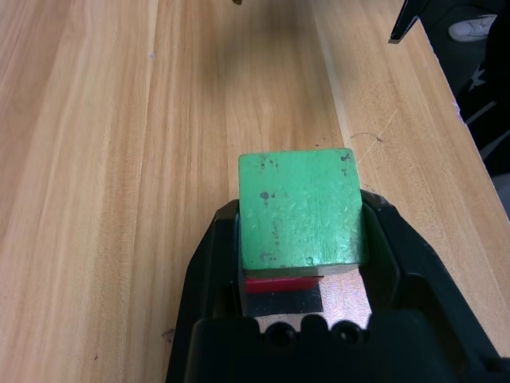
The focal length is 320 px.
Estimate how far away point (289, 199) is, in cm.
10.4
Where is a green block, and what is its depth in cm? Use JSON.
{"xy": [304, 227], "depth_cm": 10.2}
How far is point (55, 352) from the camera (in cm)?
16.4
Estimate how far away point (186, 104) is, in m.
0.23
